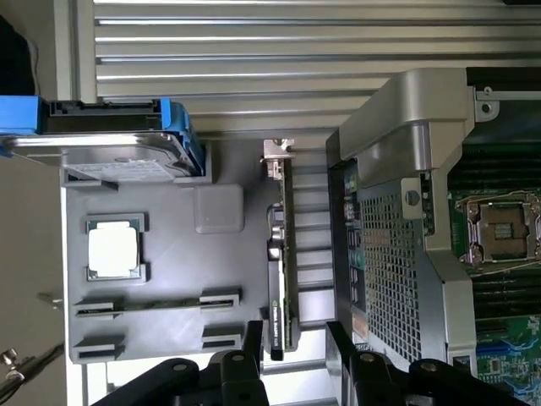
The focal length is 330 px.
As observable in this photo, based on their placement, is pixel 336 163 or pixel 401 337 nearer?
pixel 401 337

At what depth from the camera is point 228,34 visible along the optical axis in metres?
0.34

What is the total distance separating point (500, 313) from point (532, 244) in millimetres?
79

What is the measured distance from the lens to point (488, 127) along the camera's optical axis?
0.916 feet

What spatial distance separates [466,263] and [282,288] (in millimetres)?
207

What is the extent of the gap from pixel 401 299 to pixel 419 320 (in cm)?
2.5

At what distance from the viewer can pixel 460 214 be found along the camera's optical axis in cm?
33.7

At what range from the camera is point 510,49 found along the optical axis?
0.38 meters

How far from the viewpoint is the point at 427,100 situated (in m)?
0.18

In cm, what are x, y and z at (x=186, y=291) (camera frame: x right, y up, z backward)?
(-8.0, -8.1, -31.8)

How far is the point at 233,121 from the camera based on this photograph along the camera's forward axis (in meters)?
0.34

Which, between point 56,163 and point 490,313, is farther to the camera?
point 490,313

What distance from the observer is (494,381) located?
331mm

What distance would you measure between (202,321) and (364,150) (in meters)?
0.21

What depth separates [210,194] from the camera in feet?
0.62

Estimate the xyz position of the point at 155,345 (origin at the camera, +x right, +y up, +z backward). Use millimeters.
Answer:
(-108, -130, -310)

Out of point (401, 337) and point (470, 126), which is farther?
point (401, 337)

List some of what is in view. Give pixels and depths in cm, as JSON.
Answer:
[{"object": "gpu", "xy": [283, 253], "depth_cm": 25.2}, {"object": "grey moulded tray", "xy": [168, 275], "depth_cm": 31.7}]
